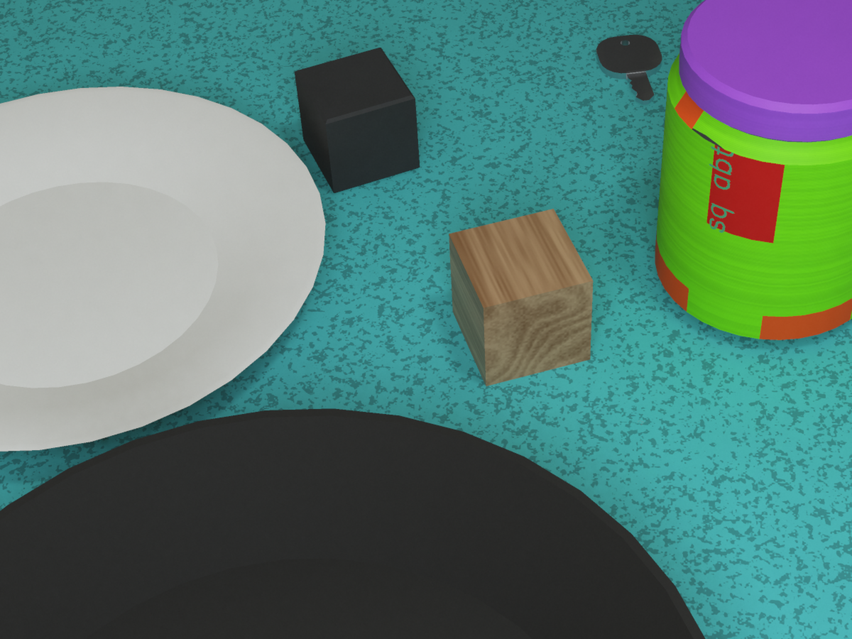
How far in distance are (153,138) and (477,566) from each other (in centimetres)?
25.0

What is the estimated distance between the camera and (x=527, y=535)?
47.2cm

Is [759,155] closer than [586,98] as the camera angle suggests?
Yes

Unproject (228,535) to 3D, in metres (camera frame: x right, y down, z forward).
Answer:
(-0.062, 0.068, 0.496)

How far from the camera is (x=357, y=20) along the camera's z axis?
0.713 meters

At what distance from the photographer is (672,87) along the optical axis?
1.726 ft

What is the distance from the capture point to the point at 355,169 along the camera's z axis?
624mm

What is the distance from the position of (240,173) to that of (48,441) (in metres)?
0.150

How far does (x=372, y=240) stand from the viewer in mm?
609

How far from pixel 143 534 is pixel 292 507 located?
0.154 ft

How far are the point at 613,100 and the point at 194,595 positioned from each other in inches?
11.37

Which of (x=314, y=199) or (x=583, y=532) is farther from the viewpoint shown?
(x=314, y=199)

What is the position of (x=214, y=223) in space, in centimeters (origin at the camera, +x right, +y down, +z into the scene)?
(-8.2, -3.7, 61.3)

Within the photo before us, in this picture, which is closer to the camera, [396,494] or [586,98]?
[396,494]

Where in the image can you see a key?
(631, 62)

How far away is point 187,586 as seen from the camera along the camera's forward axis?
1.624 ft

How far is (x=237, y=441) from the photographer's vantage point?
489mm

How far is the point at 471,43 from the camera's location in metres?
0.696
